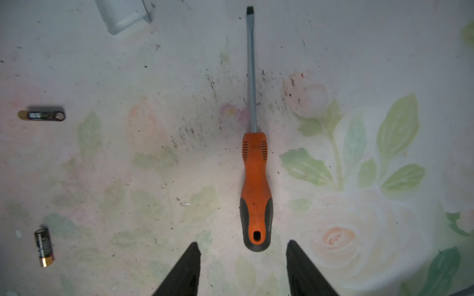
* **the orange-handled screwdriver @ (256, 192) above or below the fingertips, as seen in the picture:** above
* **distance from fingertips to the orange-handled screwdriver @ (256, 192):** 0.06 m
